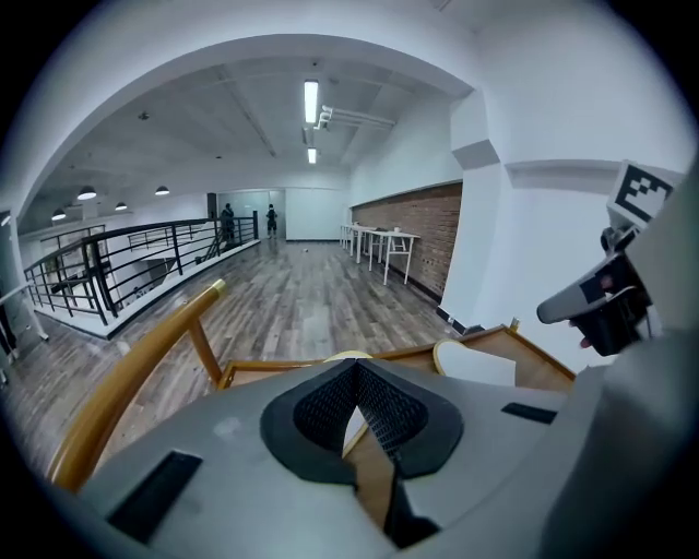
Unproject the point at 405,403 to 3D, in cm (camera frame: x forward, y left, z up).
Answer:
(6.5, -2.5, -5.8)

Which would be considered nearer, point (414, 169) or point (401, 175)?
point (414, 169)

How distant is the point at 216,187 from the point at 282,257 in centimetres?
383.6

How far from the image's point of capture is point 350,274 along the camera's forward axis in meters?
2.79

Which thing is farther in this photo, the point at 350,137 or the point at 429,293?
the point at 350,137

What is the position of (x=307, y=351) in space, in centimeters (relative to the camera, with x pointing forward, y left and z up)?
(113.5, 33.1, -52.5)

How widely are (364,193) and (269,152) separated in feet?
11.97

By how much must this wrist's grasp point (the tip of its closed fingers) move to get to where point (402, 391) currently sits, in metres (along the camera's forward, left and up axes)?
(-0.042, -0.015, 0.000)

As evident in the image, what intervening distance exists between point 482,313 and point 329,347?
136.2 centimetres

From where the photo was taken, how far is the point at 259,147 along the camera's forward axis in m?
4.07

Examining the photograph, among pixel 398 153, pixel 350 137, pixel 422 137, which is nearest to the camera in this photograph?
pixel 422 137

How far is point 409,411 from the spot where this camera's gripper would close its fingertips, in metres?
0.05

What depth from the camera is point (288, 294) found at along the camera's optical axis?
2.00m

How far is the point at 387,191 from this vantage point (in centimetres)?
289.0

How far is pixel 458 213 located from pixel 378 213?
2.27 meters

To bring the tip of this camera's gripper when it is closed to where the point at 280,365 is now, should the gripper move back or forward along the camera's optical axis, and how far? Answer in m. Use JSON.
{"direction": "forward", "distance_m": 0.131}

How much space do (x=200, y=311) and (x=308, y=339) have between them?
3.863ft

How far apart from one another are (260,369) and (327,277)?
2.40 m

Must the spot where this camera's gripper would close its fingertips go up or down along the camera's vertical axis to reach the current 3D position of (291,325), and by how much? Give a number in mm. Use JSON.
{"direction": "down", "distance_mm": 363}

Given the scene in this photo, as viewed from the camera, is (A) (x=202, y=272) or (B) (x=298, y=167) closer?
(A) (x=202, y=272)

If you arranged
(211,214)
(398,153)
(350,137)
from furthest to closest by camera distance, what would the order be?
(211,214) > (350,137) > (398,153)

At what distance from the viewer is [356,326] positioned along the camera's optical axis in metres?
1.44

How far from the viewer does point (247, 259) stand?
3.51m

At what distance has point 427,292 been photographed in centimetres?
213.5

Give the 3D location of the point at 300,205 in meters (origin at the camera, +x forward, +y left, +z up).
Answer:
(5.235, 1.762, 2.507)

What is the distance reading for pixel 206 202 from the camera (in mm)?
4508

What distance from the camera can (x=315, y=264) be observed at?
10.818ft
